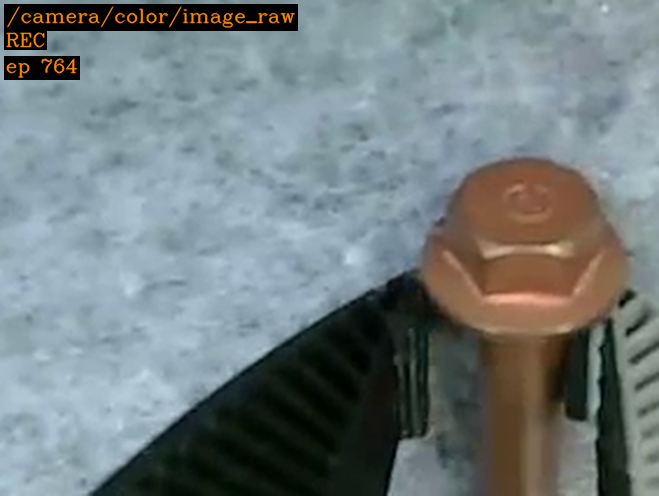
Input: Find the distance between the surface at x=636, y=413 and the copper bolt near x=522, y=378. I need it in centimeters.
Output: 1.5 centimeters
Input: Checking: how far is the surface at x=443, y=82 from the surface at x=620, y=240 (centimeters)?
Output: 2.3 centimeters
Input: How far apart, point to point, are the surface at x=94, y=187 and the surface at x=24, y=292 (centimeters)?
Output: 1.6 centimeters
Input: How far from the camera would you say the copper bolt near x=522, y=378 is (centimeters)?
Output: 10.9 centimeters
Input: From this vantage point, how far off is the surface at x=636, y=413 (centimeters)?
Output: 9.6 centimeters
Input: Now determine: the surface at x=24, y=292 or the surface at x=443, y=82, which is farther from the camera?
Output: The surface at x=24, y=292
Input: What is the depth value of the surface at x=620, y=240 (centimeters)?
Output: 9.7 centimeters
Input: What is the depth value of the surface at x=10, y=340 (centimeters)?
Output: 11.5 centimeters
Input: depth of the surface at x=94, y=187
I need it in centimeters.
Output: 10.1 centimeters
